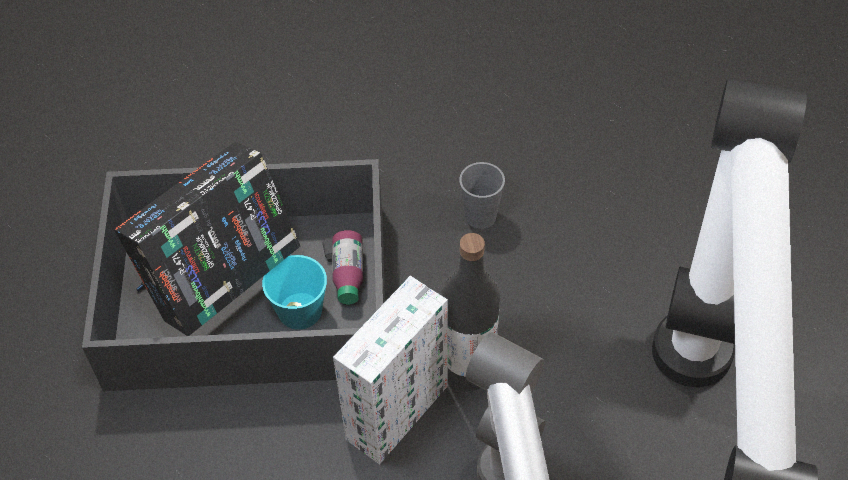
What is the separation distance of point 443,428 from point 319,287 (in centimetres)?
27.5

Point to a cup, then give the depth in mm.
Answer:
(481, 193), 1837 mm

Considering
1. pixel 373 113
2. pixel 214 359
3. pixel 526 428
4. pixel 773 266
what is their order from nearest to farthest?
pixel 526 428, pixel 773 266, pixel 214 359, pixel 373 113

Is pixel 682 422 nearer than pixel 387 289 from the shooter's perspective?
Yes

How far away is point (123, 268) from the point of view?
1791mm

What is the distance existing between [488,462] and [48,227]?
2.582ft

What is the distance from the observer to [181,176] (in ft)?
5.77

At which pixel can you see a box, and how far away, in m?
(209, 237), 1.597 m

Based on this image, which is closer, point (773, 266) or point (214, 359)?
point (773, 266)

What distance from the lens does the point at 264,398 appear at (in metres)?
1.67

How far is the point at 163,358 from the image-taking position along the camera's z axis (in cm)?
161.2

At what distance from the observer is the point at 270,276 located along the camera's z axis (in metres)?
1.70

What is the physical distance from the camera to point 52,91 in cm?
201.6

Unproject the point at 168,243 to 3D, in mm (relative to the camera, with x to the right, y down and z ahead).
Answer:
(-333, 5, 1554)

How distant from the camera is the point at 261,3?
2.13 meters

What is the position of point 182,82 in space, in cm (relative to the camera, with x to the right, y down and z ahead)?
(-40.9, -26.7, 202.3)

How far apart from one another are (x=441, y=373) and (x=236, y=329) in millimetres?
319

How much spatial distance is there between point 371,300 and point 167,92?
21.73 inches

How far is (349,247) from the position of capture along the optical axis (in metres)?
1.75
